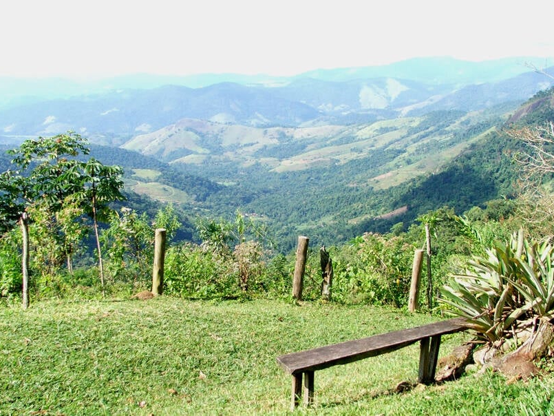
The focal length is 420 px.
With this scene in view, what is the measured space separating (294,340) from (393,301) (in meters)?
3.52

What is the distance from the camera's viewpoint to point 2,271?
26.6 ft

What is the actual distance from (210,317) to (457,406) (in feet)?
13.4

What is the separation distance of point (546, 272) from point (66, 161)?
852 centimetres

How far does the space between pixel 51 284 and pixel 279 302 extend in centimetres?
441

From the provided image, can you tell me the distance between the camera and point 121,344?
512cm

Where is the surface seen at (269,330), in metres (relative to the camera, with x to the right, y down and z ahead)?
(-0.11, 1.80, 6.11)

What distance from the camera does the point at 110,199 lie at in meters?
8.49

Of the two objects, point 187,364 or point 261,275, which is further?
point 261,275

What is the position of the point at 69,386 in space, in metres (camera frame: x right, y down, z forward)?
(-2.08, 1.79, 4.20)

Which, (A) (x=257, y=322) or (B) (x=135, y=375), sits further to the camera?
(A) (x=257, y=322)

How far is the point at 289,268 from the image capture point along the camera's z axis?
9.95 m

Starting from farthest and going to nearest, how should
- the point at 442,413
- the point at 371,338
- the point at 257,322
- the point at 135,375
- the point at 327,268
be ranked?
the point at 327,268, the point at 257,322, the point at 135,375, the point at 371,338, the point at 442,413

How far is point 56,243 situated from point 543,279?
851 centimetres

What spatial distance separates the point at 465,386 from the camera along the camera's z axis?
3313 millimetres

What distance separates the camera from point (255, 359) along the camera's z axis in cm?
520

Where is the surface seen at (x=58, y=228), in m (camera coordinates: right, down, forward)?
(-4.63, 0.43, 8.89)

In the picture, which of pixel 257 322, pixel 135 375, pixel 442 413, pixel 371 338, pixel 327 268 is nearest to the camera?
pixel 442 413

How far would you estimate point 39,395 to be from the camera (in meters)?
4.01

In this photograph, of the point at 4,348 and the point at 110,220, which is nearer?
the point at 4,348

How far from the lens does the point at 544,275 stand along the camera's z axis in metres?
3.82

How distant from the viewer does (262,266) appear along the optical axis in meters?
9.08

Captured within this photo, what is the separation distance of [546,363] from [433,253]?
1975cm
